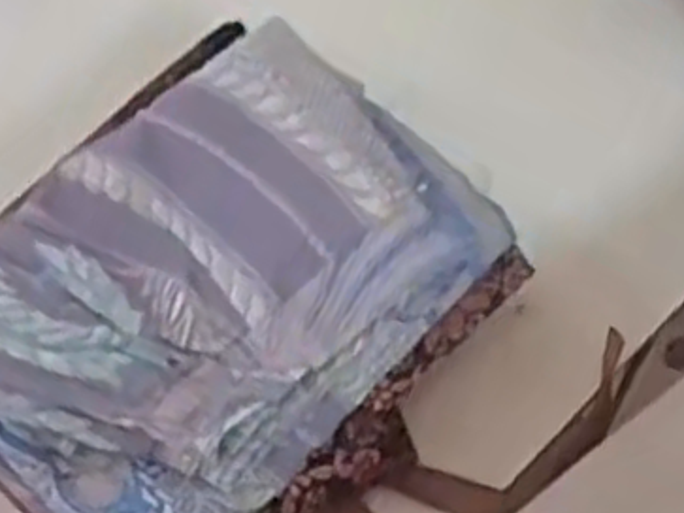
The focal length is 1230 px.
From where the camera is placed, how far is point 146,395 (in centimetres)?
52.0

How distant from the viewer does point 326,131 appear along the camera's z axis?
1.871 feet

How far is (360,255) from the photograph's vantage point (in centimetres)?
54.8

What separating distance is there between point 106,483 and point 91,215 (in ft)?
0.41

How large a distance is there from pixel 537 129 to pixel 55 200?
0.30 m

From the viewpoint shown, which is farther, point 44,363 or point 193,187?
point 193,187

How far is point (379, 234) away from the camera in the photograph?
0.55m

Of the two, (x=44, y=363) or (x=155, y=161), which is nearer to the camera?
(x=44, y=363)

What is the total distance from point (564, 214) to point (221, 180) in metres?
0.24

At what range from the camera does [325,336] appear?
1.793 ft

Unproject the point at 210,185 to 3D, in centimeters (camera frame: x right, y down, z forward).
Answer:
(-6.1, -3.3, 57.2)

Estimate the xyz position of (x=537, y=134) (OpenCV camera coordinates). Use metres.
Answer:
(0.116, -0.072, 0.729)

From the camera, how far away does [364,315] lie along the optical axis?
1.795 feet

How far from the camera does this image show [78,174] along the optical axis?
578 millimetres

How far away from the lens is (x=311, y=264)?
0.55 meters

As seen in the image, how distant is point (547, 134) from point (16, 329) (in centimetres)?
34.4

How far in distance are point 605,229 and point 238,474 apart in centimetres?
30.1

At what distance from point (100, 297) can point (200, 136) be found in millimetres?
91

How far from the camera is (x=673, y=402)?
48.4 centimetres

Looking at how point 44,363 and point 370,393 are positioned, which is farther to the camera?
point 370,393

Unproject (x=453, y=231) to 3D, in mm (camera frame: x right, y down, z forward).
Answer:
(51, -12, 560)
